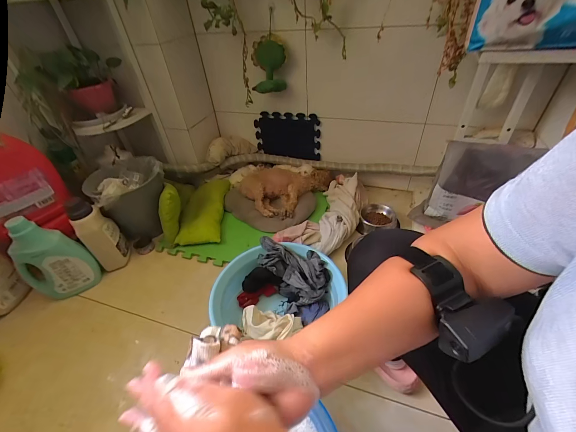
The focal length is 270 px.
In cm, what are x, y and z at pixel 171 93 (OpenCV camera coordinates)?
(-45.4, -48.0, 104.9)

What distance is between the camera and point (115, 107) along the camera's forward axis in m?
1.00

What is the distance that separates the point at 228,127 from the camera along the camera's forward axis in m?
1.35

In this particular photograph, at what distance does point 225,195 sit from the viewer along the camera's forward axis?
3.830 feet

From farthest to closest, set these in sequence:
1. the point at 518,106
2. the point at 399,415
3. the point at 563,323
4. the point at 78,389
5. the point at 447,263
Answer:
the point at 518,106 → the point at 78,389 → the point at 399,415 → the point at 447,263 → the point at 563,323

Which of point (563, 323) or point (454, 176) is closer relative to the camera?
point (563, 323)

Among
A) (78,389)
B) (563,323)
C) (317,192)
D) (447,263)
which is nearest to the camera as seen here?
(563,323)

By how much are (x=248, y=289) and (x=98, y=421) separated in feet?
1.48

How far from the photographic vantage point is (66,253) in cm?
83.1

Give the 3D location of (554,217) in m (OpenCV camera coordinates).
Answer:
(0.192, 0.001, 0.194)

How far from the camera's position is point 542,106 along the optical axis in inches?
33.08

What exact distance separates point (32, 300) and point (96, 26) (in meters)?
0.96

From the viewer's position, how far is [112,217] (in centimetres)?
96.6

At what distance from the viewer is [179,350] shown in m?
0.73

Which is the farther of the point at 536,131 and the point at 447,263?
the point at 536,131

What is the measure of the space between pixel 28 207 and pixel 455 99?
1.41 metres

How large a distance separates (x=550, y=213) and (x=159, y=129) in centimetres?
122.9

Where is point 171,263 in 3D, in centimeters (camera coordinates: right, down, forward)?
(-41.9, 17.2, 96.6)

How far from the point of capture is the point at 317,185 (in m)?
1.20

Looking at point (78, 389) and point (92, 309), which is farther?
point (92, 309)

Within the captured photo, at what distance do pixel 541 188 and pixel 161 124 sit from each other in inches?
48.67

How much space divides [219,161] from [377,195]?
0.75 m

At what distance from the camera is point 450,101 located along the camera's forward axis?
2.927 feet
